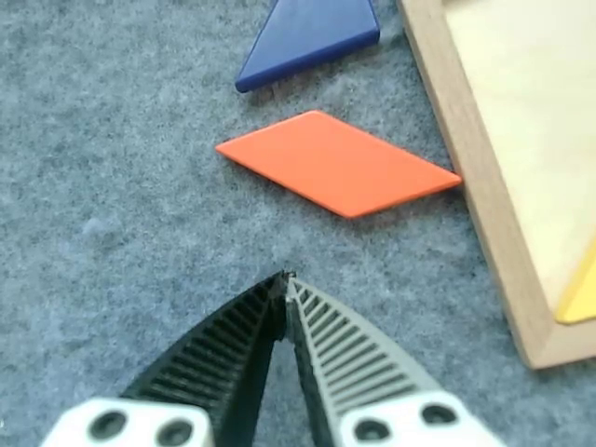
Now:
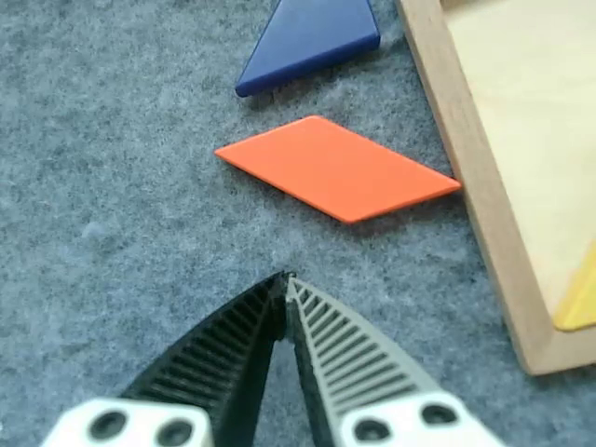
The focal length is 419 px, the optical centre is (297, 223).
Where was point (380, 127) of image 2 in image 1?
[380, 121]
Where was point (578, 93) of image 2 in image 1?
[578, 87]
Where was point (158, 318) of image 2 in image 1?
[159, 313]
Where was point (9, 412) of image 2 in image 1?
[10, 408]
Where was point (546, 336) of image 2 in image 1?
[546, 330]
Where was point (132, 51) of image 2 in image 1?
[132, 48]
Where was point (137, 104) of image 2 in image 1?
[137, 101]
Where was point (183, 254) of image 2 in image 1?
[184, 250]
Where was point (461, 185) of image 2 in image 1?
[461, 180]
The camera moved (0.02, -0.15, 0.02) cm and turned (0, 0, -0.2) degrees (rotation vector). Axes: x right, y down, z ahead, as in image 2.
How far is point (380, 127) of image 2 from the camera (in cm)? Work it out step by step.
Same point in image 1: (380, 121)
Lens distortion: small
Without the rotation = (380, 121) rotated by (0, 0, 0.2) degrees = (380, 121)
Disparity in y = 121 - 127 = -6 px, too small to triangulate
Estimated depth ≈ 13.2 cm
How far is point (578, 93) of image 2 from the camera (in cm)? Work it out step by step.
Same point in image 1: (578, 87)
Lens distortion: small
Without the rotation = (578, 87) rotated by (0, 0, 0.2) degrees = (578, 88)
Disparity in y = 88 - 93 = -5 px, too small to triangulate
Estimated depth ≈ 12.0 cm
